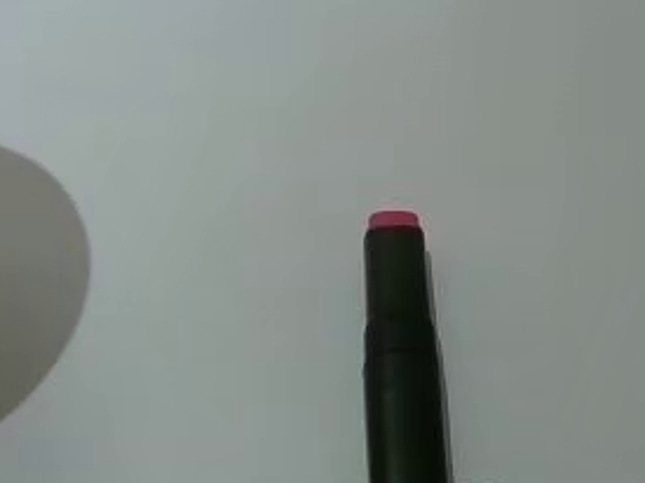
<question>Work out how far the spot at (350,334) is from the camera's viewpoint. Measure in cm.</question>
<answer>That's 19.9 centimeters.</answer>
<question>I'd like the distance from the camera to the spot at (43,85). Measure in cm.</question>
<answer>Its depth is about 24.5 centimeters.</answer>
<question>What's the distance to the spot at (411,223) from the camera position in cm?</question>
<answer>Roughly 20.2 centimeters from the viewpoint.</answer>
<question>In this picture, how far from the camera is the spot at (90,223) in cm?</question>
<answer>Roughly 22.1 centimeters.</answer>
